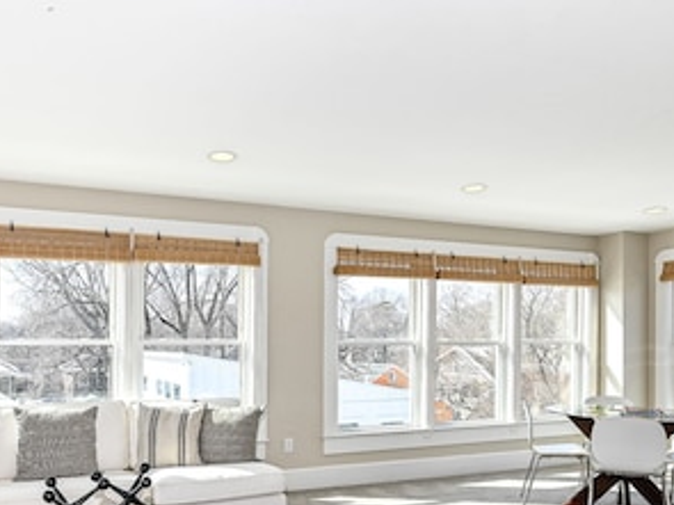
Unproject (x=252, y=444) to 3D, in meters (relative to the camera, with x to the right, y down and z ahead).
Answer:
(-0.60, 1.35, 4.53)

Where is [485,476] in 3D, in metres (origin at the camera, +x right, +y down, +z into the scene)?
(1.37, 2.11, 6.20)

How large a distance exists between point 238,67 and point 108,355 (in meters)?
2.71

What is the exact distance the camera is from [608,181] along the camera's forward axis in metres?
5.05

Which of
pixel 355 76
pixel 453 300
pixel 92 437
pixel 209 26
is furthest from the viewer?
pixel 453 300

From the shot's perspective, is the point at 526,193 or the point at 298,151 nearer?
the point at 298,151

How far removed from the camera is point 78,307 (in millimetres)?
4712

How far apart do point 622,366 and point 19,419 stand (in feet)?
18.6

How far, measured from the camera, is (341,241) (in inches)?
231

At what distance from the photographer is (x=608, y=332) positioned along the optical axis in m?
7.10

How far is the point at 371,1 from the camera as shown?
7.96 feet

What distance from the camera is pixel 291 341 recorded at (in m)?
5.52

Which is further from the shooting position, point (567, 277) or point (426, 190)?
point (567, 277)

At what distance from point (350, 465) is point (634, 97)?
11.9 feet

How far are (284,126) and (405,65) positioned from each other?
924 millimetres

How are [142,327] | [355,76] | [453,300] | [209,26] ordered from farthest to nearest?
[453,300], [142,327], [355,76], [209,26]

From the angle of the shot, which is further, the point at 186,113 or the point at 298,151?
the point at 298,151

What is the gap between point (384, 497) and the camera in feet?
17.2

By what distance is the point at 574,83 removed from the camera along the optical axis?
10.6 feet

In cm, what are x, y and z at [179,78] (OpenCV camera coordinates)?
(-71, -75, 300)

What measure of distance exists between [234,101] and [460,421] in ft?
13.9

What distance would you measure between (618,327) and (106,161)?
5268mm

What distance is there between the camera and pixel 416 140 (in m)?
4.00
